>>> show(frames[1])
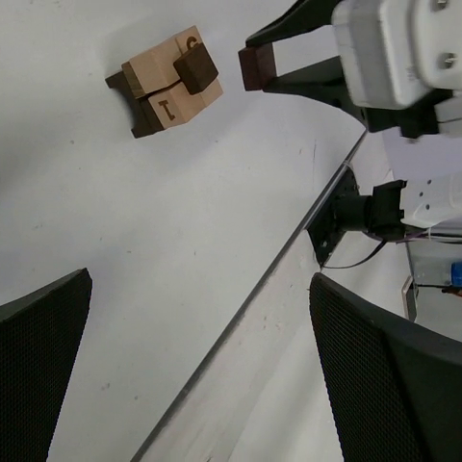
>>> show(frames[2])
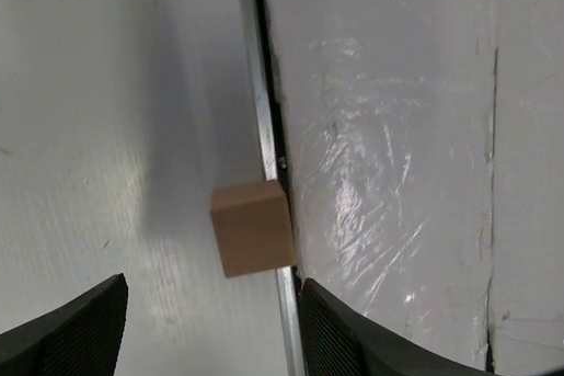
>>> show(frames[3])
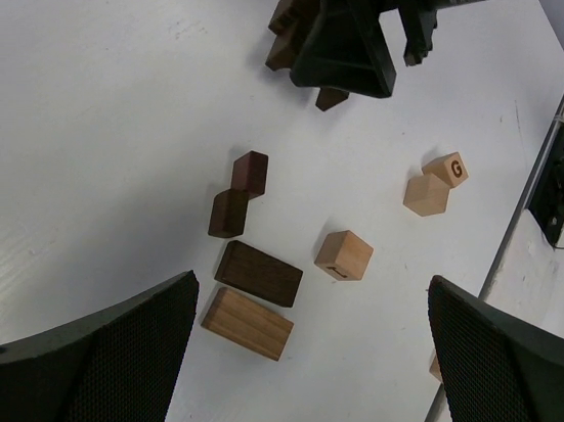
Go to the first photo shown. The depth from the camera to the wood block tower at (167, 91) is 30 centimetres.
